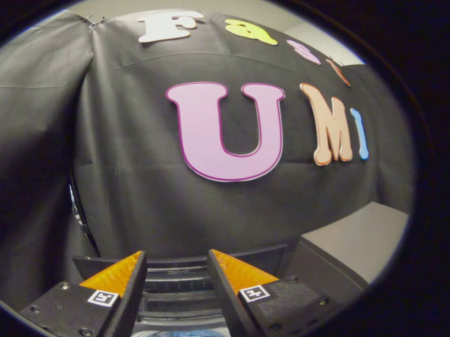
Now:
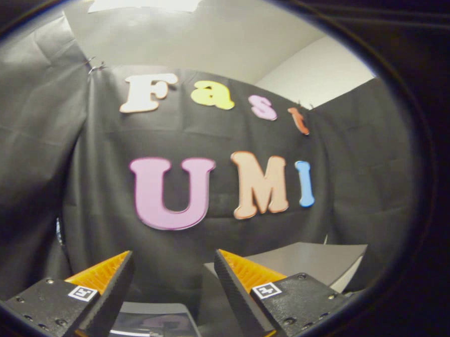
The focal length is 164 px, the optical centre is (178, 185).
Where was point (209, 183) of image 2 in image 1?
[281, 116]
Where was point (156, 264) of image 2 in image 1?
[215, 232]
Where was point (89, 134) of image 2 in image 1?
[99, 72]
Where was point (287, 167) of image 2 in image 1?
[346, 112]
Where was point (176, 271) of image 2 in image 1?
[240, 239]
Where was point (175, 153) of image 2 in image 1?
[230, 77]
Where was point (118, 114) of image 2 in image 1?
[137, 46]
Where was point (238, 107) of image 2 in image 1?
[281, 45]
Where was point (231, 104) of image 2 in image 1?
[274, 41]
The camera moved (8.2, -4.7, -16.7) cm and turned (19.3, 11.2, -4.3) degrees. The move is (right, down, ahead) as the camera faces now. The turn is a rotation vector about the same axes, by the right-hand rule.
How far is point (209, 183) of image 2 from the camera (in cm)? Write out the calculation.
Match in image 1: (281, 116)
Lens distortion: too large to triangulate
Estimated depth ≈ 58.5 cm
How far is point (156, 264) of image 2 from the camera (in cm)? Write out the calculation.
Match in image 1: (215, 232)
Lens distortion: too large to triangulate
Estimated depth ≈ 50.6 cm
